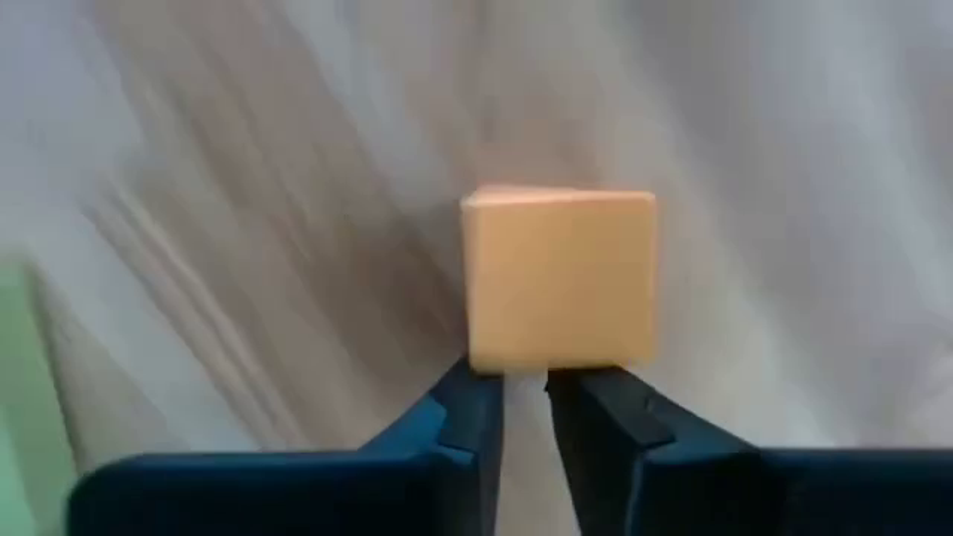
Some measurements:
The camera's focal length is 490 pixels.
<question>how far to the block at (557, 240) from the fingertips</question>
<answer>3.4 cm</answer>
